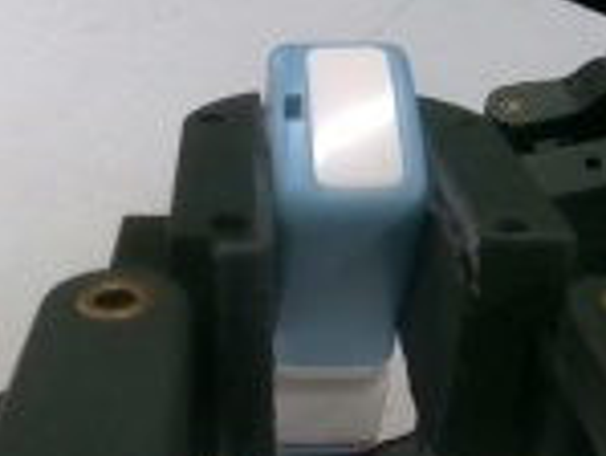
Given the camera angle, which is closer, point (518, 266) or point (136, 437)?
point (136, 437)

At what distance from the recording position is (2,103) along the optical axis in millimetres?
293

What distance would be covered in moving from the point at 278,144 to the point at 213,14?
27.9 centimetres

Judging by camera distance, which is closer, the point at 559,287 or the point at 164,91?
the point at 559,287

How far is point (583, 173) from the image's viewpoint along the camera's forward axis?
0.152 meters

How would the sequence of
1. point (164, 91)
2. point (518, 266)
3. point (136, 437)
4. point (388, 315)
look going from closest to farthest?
point (136, 437) → point (518, 266) → point (388, 315) → point (164, 91)

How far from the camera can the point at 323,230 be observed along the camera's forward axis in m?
0.100

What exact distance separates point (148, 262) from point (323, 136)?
2.6 centimetres

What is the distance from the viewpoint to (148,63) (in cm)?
33.1

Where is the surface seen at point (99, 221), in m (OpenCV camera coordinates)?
(-0.061, -0.002, 0.264)

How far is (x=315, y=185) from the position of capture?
0.325 ft

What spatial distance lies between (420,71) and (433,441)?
297mm

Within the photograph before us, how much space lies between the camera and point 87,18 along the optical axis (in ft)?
1.127

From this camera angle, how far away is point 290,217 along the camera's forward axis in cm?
9.9

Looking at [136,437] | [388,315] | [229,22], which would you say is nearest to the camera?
[136,437]

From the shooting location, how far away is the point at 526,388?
0.087 meters

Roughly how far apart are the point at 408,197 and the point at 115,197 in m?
0.188

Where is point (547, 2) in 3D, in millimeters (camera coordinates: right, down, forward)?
(123, -114, 454)

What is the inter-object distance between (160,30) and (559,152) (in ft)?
0.749

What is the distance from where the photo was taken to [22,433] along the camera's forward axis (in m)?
0.061

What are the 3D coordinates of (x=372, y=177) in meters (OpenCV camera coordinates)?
(0.008, -0.006, 0.100)

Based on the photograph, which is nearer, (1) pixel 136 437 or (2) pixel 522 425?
(1) pixel 136 437

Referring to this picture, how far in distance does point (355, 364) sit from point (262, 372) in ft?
0.090
